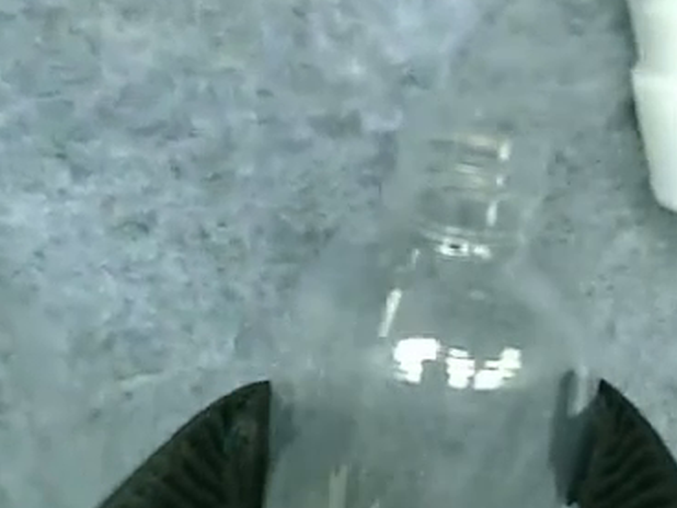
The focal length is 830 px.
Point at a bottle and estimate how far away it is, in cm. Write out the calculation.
Position in the image: (431, 391)
Endpoints: (275, 395), (575, 424)
Size in the image = √((575 − 275)² + (424 − 395)²) = 301 px
Actual size ≈ 4.6 cm
Depth = focal length × actual size / size in the image = 830 × 4.6 / 301 = 12.7 cm
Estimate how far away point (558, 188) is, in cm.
11.7
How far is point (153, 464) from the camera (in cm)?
10.0
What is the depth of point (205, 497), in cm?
9.6
